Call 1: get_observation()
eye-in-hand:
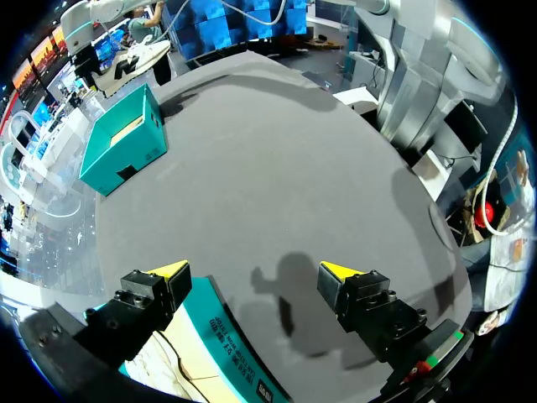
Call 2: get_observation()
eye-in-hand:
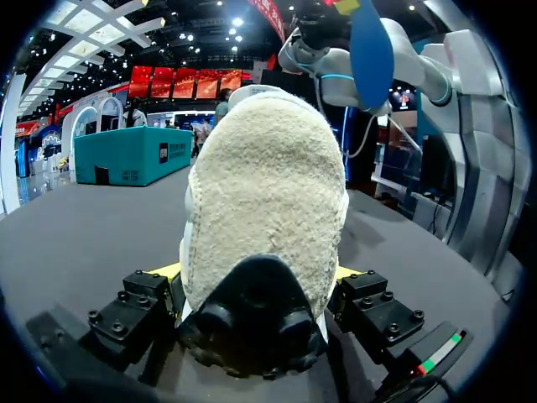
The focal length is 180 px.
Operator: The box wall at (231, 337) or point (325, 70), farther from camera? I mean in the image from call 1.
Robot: Of the box wall at (231, 337) and point (325, 70), the one sitting further away is point (325, 70).
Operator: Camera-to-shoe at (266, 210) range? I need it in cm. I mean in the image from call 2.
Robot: The estimated depth of the shoe at (266, 210) from the camera is 5.6 centimeters.
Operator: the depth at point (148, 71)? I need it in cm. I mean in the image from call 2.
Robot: Point (148, 71) lies at roughly 461.0 centimeters from the camera.
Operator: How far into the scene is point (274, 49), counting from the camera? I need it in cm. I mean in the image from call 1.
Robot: Point (274, 49) appears at a camera distance of 237.5 centimeters.
